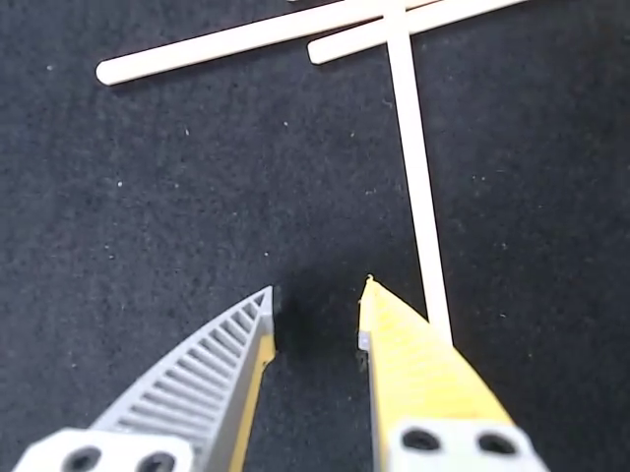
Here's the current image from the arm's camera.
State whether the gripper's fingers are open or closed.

The gripper's fingers are open, with a gap between their tips.

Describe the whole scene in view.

Several slender, pale sticks lie on a dark, speckled surface, with some of them crossing near the top. Two pointed gripper fingers, one mostly grey and ribbed and the other yellow, reach in from the bottom.

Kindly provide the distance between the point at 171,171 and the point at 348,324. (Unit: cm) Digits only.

6.6

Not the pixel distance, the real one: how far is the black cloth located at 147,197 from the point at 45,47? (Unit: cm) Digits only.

4.9

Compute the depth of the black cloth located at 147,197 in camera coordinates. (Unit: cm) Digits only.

12.6

